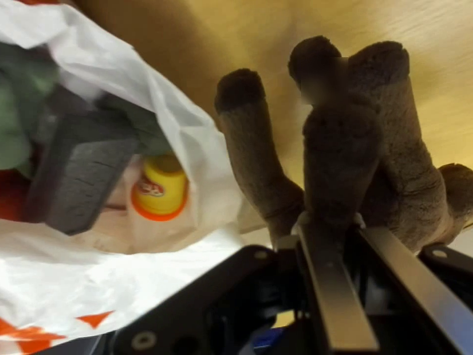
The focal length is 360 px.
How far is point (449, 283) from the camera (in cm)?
11.5
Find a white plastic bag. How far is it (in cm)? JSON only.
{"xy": [35, 289], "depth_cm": 23.8}
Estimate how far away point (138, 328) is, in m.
0.084
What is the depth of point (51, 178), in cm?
25.8
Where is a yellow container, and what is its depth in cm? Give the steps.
Pixel: (157, 193)
Edges: (133, 185), (186, 189)
Span in pixels = √((186 − 133)² + (189 − 185)²) = 53 px
True span ≈ 5.2 cm
Depth = focal length × true span ÷ span in pixels = 360 × 5.2 ÷ 53 = 35.3 cm
